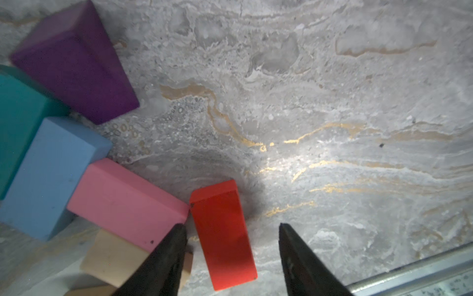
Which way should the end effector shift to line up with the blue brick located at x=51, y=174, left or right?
Left.
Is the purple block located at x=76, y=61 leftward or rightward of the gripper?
Left, judging by the image.
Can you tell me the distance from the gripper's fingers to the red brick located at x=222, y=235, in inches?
I estimate 0.4 inches.
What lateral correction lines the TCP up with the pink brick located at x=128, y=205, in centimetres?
6.0 centimetres left, roughly.
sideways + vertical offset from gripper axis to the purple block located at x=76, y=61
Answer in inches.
Go 2.8 inches left and 3.3 inches up.
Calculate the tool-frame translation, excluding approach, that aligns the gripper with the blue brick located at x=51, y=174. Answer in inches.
Move 3.8 inches left and 1.3 inches up.
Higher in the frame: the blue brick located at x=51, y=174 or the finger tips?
The blue brick located at x=51, y=174 is higher in the frame.
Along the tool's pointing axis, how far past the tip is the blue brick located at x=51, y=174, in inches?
Approximately 0.3 inches.
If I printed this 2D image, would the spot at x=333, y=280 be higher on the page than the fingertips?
No.
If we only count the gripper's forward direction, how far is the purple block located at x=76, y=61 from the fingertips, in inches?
Approximately 0.8 inches.
